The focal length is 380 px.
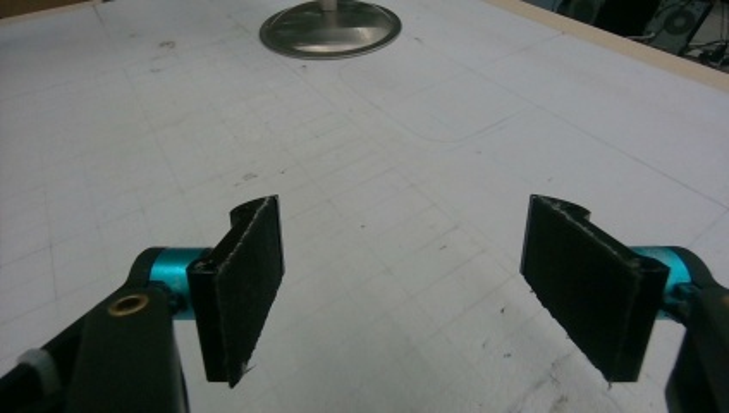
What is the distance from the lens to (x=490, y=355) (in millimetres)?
157

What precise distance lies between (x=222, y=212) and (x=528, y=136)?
0.680ft

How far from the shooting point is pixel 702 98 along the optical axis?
0.930 feet

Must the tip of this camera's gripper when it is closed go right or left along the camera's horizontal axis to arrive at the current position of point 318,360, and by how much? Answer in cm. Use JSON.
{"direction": "left", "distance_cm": 2.8}

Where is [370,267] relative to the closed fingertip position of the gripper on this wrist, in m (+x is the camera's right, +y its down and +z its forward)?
(-0.005, 0.025, 0.077)

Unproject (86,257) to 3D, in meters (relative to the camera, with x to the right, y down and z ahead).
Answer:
(-0.148, 0.027, 0.199)

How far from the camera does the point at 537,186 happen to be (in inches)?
8.83

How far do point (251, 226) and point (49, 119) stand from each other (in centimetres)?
31.1

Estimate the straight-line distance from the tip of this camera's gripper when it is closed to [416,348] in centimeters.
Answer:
7.4

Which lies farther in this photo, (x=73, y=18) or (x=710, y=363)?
(x=73, y=18)

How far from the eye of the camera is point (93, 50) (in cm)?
37.6

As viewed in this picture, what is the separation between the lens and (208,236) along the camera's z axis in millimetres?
206

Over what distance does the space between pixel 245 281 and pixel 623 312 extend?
74 millimetres

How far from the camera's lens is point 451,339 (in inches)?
6.38

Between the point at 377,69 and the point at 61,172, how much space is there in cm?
25.0

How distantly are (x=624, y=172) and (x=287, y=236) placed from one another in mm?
208

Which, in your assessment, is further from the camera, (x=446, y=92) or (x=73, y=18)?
(x=73, y=18)

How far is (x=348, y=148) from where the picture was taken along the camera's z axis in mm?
255

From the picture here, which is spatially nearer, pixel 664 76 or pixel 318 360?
pixel 318 360

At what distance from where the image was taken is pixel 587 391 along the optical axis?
14.6 cm

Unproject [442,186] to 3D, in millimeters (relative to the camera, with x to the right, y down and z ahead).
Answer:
(48, -12, 227)

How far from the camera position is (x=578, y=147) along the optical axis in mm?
249

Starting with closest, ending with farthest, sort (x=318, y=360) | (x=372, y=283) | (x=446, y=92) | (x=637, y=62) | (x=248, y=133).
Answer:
(x=318, y=360), (x=372, y=283), (x=248, y=133), (x=446, y=92), (x=637, y=62)

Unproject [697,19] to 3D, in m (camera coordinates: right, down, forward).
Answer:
(1.161, -0.648, 1.297)

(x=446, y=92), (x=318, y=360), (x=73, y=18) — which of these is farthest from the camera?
(x=73, y=18)

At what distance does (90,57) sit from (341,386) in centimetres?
40.3

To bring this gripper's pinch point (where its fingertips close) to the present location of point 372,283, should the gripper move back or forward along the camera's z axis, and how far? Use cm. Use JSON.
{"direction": "forward", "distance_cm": 7.0}
